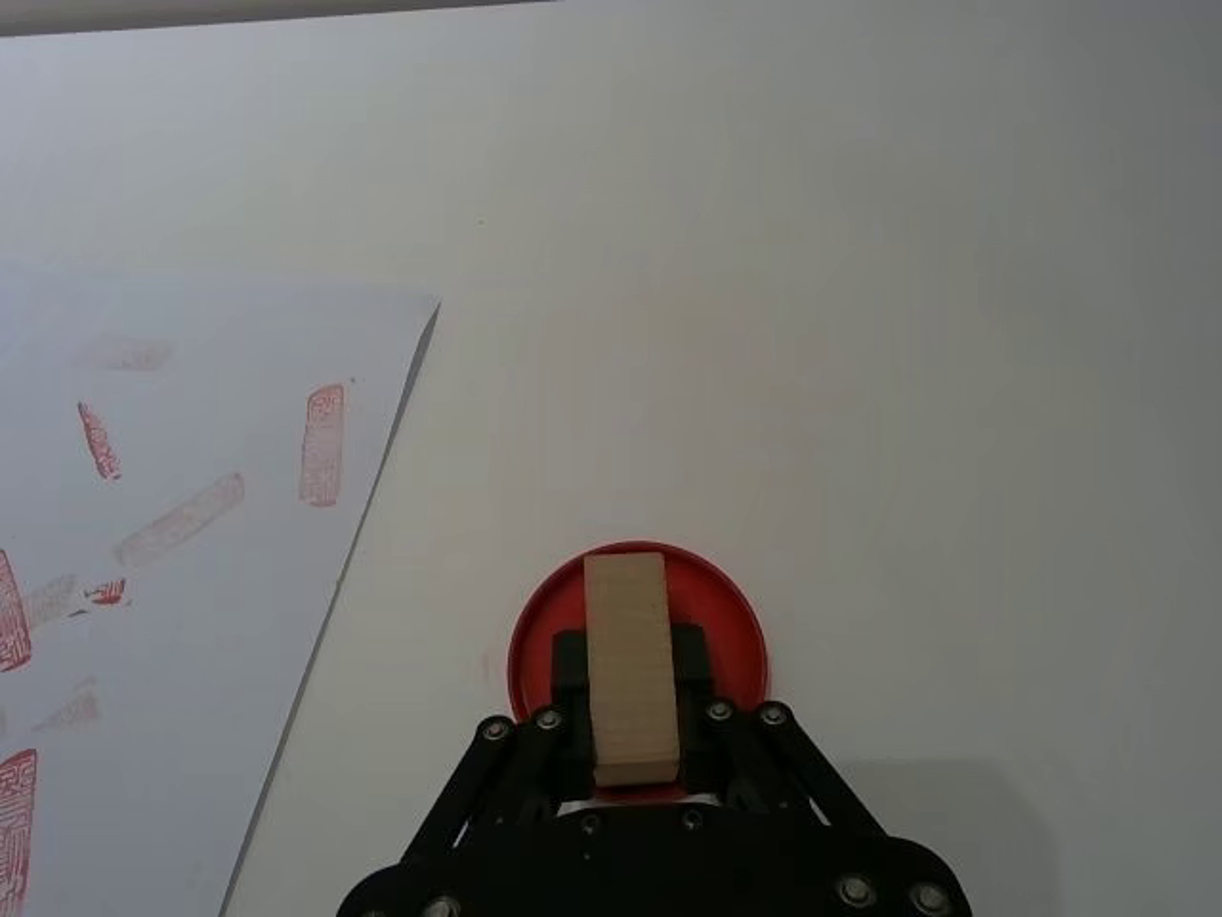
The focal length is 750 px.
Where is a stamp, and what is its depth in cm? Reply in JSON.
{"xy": [631, 665], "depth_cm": 15.6}
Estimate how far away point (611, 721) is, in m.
0.151
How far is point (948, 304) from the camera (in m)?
0.232
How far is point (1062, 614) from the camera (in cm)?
18.6
